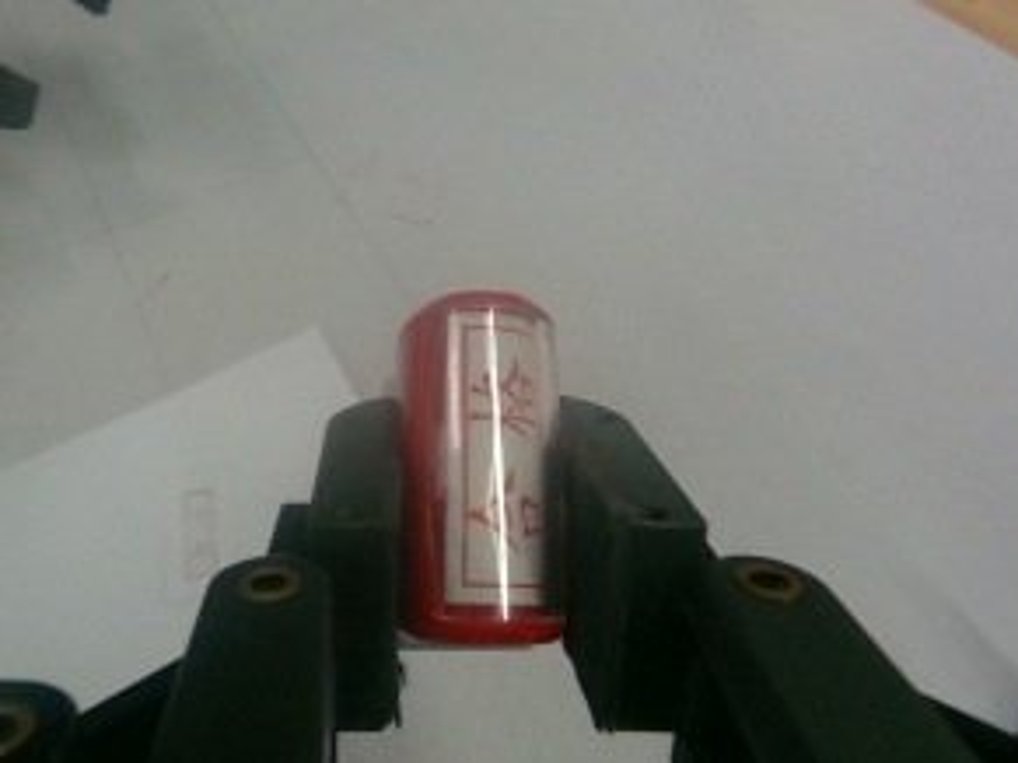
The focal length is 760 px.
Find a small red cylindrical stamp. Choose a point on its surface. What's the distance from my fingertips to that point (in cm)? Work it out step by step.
Where the fingertips would meet: at (464, 463), depth ≈ 11.2 cm
Small red cylindrical stamp: at (481, 397), depth ≈ 9.5 cm
Ahead = object depth - fingertip depth = 9.5 - 11.2 = -1.7 cm
Right of the fingertips ≈ 0.1 cm
Down from the fingertips ≈ -0.9 cm
Straight-line distance = sqrt(ahead^2 + right^2 + down^2) = sqrt((-1.7)^2 + 0.1^2 + (-0.9)^2) = 1.9 cm
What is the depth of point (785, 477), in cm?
23.3
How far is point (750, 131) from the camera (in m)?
0.320
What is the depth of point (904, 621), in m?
0.208
